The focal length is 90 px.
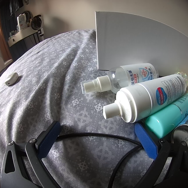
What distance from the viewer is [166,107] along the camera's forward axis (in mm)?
108

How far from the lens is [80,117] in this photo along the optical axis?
0.520 ft

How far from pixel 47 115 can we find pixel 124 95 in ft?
0.49

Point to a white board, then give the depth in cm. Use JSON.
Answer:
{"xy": [141, 43], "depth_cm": 15.1}

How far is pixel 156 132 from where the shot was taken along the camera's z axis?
89mm

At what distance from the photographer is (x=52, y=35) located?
116.6cm

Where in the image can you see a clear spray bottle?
(119, 78)

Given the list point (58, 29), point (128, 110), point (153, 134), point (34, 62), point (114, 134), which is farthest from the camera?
point (58, 29)

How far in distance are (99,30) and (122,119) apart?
18.5 centimetres

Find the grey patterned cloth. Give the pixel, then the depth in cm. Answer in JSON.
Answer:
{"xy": [39, 86], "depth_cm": 19.2}

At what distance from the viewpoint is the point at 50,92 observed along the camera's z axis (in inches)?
7.50

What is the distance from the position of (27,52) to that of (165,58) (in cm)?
86.6

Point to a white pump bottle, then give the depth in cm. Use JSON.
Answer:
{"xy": [148, 98], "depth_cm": 10.2}

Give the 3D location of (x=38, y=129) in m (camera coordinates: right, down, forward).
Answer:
(-0.112, 0.069, 0.142)

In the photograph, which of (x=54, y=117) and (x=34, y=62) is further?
(x=34, y=62)

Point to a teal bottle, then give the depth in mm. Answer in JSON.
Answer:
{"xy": [170, 114], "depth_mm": 91}

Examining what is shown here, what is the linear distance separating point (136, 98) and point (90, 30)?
65.9 cm

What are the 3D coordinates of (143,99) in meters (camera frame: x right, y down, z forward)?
(0.064, 0.008, 0.102)

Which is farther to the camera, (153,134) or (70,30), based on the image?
(70,30)

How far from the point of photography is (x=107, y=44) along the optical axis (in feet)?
0.58

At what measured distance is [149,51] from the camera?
0.16 m

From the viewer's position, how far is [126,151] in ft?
0.37
